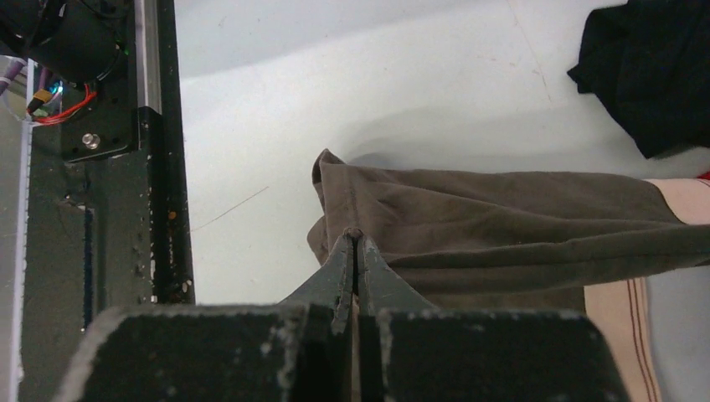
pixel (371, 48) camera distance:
0.316 m.
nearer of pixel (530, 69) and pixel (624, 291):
Pixel (624, 291).
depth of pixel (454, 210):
0.254 m.
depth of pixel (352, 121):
0.304 m.
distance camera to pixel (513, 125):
0.284 m.
